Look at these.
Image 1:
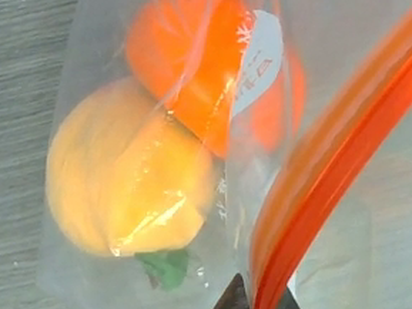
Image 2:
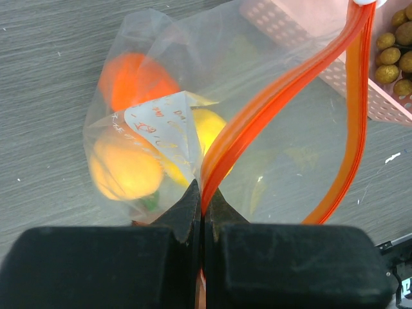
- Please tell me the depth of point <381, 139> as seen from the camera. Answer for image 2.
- roughly 40.0cm
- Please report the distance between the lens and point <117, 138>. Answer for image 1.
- roughly 25.8cm
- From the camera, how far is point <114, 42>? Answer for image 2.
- roughly 29.2cm
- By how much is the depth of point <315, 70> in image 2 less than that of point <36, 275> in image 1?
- 22.2cm
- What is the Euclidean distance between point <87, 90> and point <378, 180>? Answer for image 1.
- roughly 17.0cm
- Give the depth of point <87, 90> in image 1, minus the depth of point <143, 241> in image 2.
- 28.5cm
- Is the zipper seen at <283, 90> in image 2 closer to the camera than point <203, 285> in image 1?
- yes
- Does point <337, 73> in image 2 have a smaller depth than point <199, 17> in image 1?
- no
